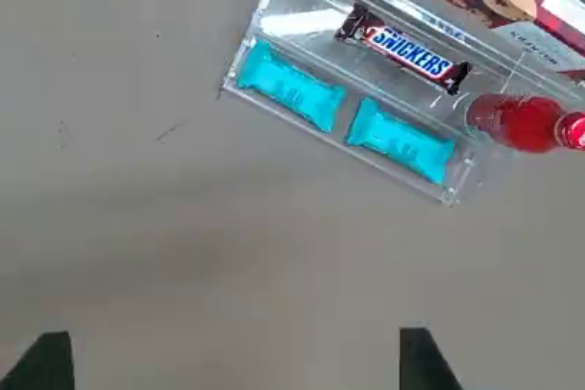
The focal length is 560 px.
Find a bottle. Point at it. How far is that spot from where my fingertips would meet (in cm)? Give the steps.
Where the fingertips would meet: pixel (240, 331), depth ≈ 15.6 cm
Bottle: pixel (525, 124), depth ≈ 48.0 cm
Ahead = object depth - fingertip depth = 48.0 - 15.6 = 32.4 cm
Right of the fingertips ≈ 22.9 cm
Down from the fingertips ≈ -6.6 cm
Distance = √(ahead² + right² + down²) = √(32.4² + 22.9² + (-6.6)²) = 40.2 cm
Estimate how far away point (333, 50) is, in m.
0.658
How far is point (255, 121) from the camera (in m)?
0.674
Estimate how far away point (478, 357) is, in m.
0.710
